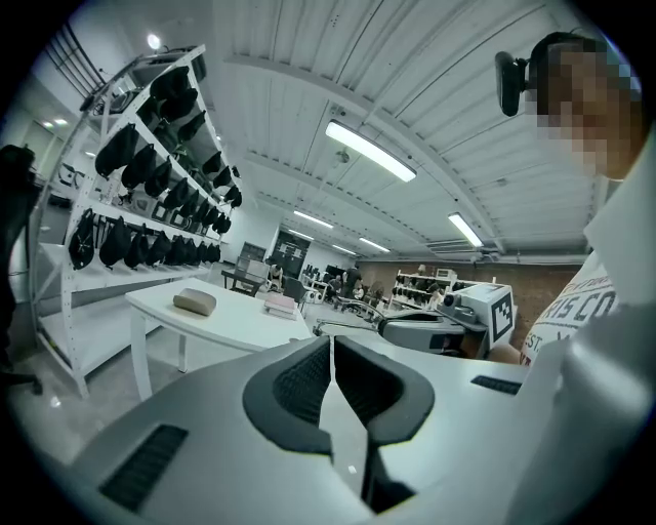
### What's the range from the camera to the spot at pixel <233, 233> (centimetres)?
approximately 421.8 cm

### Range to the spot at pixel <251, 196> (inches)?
approximately 162.4 in

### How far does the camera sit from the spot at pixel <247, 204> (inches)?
approximately 167.5 in

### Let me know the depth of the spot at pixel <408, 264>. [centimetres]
approximately 457.9 cm

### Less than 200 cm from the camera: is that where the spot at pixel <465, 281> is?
no

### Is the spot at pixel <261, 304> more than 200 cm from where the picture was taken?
no

